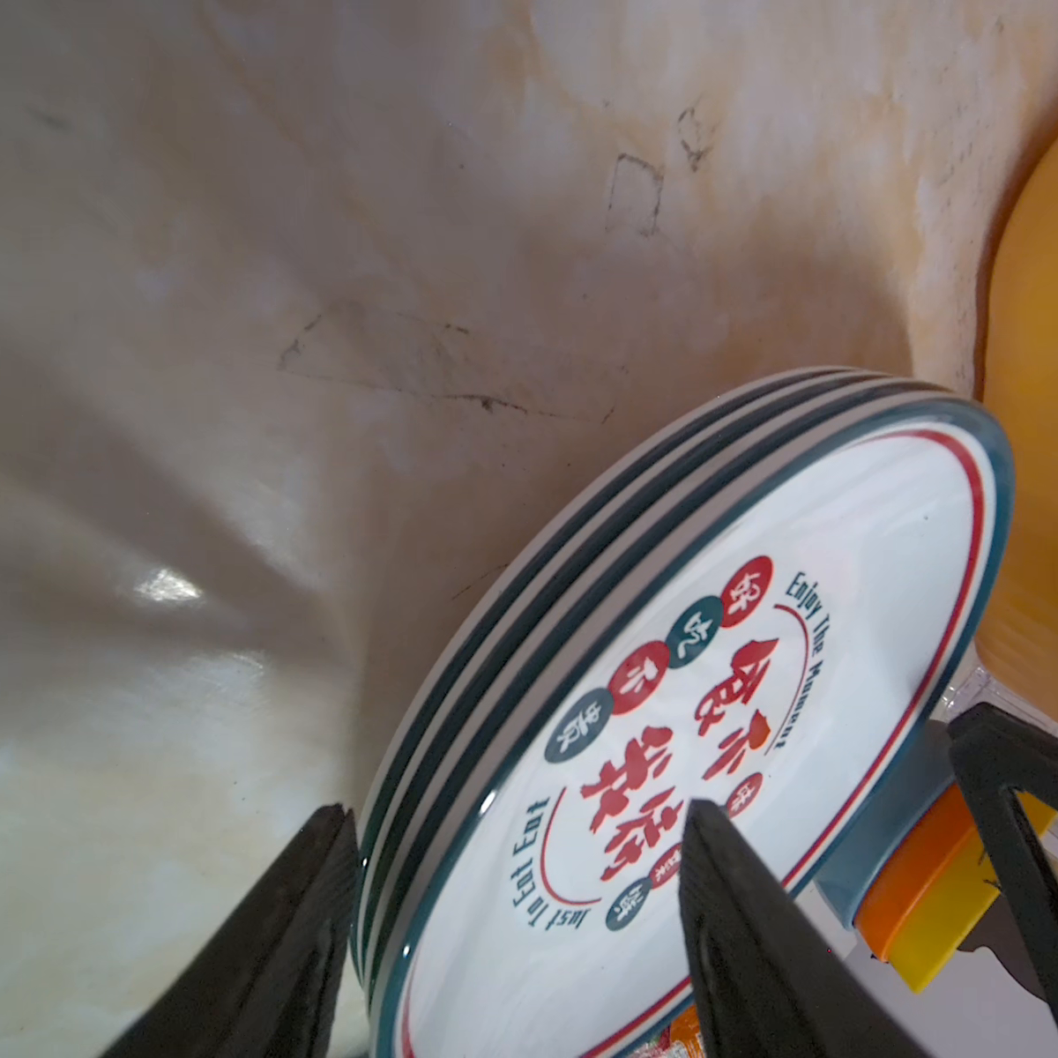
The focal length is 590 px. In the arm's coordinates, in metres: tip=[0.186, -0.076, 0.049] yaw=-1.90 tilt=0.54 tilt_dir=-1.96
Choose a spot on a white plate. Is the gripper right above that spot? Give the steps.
White plate: at (533, 960)
Where the gripper would land: (397, 670)
Gap right in the picture ≈ 0.017 m
Gap up in the picture ≈ -0.075 m
Picture right, in the arm's axes = (cos(yaw), sin(yaw)) = (cos(-1.90), sin(-1.90)) = (-0.323, -0.946)
Picture up, in the arm's axes = (-sin(yaw), cos(yaw)) = (0.946, -0.323)
Move = gap right × picture right + gap up × picture up = 0.017 × (-0.323, -0.946) + (-0.075) × (0.946, -0.323) = (-0.076, 0.008) m
Goal = tip + move = (0.186, -0.076) + (-0.076, 0.008) = (0.110, -0.068) m
Length of the move = √((-0.076)² + 0.008²) = 0.076 m
Lined up (within 0.02 m)? 0.076 ≥ 0.02, so no
